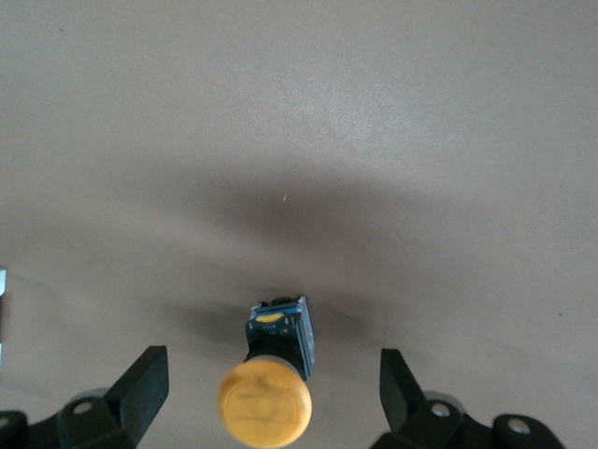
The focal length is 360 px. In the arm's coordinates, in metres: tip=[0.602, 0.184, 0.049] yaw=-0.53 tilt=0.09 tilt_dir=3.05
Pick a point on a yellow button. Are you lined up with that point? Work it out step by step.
Yellow button: at (263, 405)
Spot straight below the gripper: (277, 357)
Gap right in the picture ≈ -0.001 m
Gap up in the picture ≈ -0.005 m
Picture right, in the arm's axes = (cos(yaw), sin(yaw)) = (cos(-0.53), sin(-0.53)) = (0.863, -0.506)
Picture up, in the arm's axes = (-sin(yaw), cos(yaw)) = (0.506, 0.863)
Move = gap right * picture right + gap up * picture up = -0.001 * (0.863, -0.506) + (-0.005) * (0.506, 0.863) = (-0.003, -0.004) m
New position = tip + move = (0.602, 0.184) + (-0.003, -0.004) = (0.599, 0.180) m
Distance to move = sqrt((-0.003)^2 + (-0.004)^2) = 0.005 m
Lined up (within 0.02 m)? 0.005 < 0.02, so yes
